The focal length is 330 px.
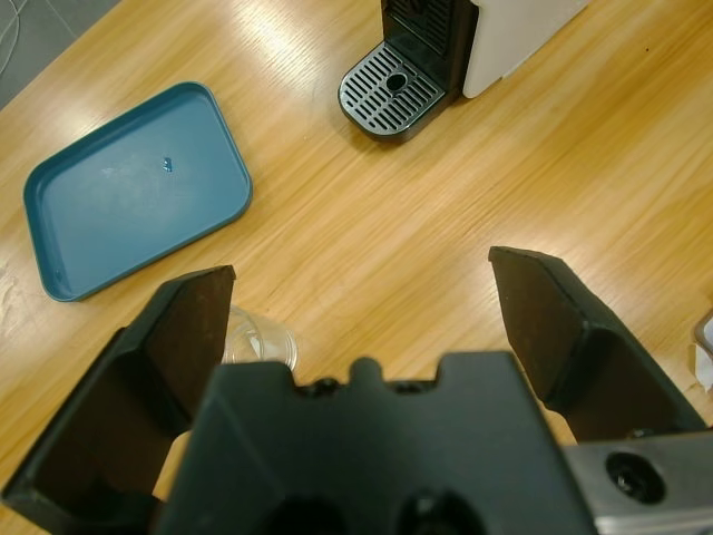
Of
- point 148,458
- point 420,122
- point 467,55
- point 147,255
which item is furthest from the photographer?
point 147,255

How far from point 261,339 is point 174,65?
0.331m

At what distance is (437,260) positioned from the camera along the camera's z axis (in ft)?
0.974

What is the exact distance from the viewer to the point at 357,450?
4.4 cm

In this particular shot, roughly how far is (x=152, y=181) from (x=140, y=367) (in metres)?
0.346

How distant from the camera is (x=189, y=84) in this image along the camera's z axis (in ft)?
1.137

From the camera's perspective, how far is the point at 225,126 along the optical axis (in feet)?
1.097

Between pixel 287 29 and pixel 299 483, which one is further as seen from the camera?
pixel 287 29

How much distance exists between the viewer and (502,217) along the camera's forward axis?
296 mm

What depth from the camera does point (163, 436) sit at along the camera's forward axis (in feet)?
0.269

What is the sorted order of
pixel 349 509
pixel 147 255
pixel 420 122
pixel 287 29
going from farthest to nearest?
pixel 287 29 > pixel 147 255 > pixel 420 122 > pixel 349 509

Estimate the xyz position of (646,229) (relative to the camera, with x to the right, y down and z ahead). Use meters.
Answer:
(0.241, -0.051, 0.279)

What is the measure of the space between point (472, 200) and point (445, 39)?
0.126 meters

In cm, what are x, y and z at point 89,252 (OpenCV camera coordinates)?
(-28.4, -3.8, 34.0)

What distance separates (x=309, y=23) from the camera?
1.167 ft

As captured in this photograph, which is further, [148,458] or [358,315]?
[358,315]

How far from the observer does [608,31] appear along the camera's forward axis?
31.3cm

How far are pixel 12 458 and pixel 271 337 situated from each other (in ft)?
0.964

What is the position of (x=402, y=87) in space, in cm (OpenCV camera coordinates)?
(3.5, -18.4, 30.1)

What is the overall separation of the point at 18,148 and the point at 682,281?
2.310 ft

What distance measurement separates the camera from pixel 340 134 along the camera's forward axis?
32.9cm

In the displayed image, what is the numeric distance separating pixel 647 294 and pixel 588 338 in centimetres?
27.2

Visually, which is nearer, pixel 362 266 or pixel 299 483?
pixel 299 483
